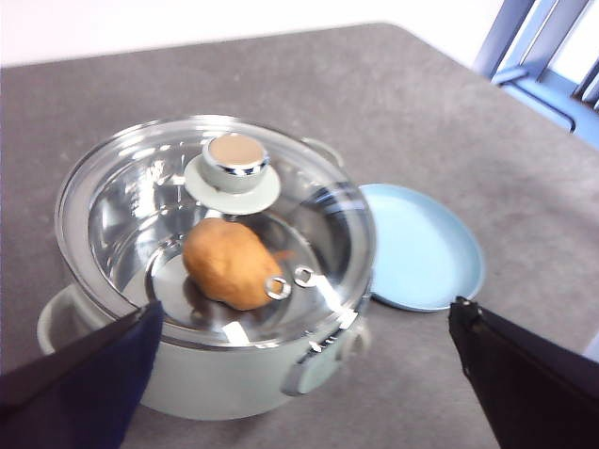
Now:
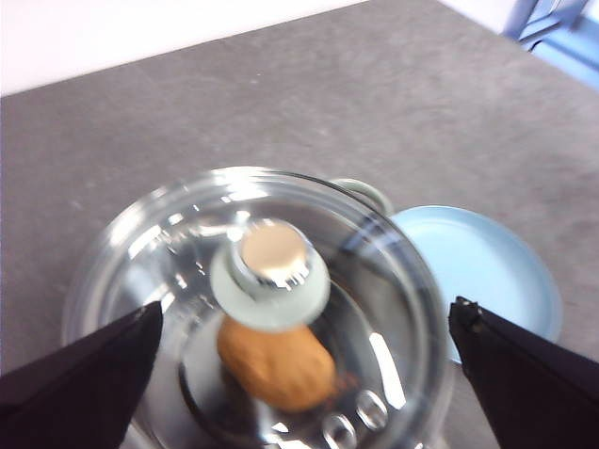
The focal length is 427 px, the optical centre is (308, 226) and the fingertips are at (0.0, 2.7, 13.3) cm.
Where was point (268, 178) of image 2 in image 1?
[241, 128]
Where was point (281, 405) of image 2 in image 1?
[234, 299]
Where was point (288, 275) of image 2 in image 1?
[246, 167]
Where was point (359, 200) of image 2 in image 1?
[313, 149]
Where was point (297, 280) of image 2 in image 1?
[252, 170]
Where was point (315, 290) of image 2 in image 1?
[268, 190]
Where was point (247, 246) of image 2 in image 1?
[216, 146]
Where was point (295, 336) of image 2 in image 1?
[250, 244]
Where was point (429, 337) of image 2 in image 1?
[363, 248]
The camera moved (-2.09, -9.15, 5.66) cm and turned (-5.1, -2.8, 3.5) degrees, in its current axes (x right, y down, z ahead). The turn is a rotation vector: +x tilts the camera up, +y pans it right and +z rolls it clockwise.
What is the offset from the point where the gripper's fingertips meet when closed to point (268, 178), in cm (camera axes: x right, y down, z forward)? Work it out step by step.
In image 1: (241, 128)
Lens distortion: small
Corrected for the turn = (241, 128) rotated by (5.1, 2.8, -3.5) degrees = (254, 92)
Disparity in y = 92 − 178 = -86 px
Pixels from centre = 92 − 226 = -134 px
Depth = (focal length × move down − pixels from centre × move ahead) ÷ disparity = (427 × (-9.15) − (-134) × 5.66) ÷ (-86) = (-3907.05 − (-758.44)) ÷ (-86) = -3148.61 ÷ (-86) = 36.6 cm
Right of the camera = (x − centre x) × depth ÷ focal length = (268 − 308) × 36.6 ÷ 427 = -3.4 cm
Down from the camera = (y − centre y) × depth ÷ focal length = (178 − 226) × 36.6 ÷ 427 = -4.1 cm
From the fingertips = (right, down, depth) − fingertips = (-3.4, -4.1, 36.6) − (0.0, 2.7, 13.3) = (-3.4, -6.8, 23.3) cm
Would closing now pinch that exact spot? no
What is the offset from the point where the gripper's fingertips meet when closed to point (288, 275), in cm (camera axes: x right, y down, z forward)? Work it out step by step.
In image 1: (246, 167)
Lens distortion: small
Corrected for the turn = (246, 167) rotated by (5.1, 2.8, -3.5) degrees = (262, 132)
Disparity in y = 132 − 275 = -143 px
Pixels from centre = 132 − 226 = -94 px
Depth = (focal length × move down − pixels from centre × move ahead) ÷ disparity = (427 × (-9.15) − (-94) × 5.66) ÷ (-143) = (-3907.05 − (-532.04)) ÷ (-143) = -3375.01 ÷ (-143) = 23.6 cm
Right of the camera = (x − centre x) × depth ÷ focal length = (288 − 308) × 23.6 ÷ 427 = -1.1 cm
Down from the camera = (y − centre y) × depth ÷ focal length = (275 − 226) × 23.6 ÷ 427 = 2.7 cm
From the fingertips = (right, down, depth) − fingertips = (-1.1, 2.7, 23.6) − (0.0, 2.7, 13.3) = (-1.1, 0.0, 10.3) cm
Would closing now pinch that exact spot? no
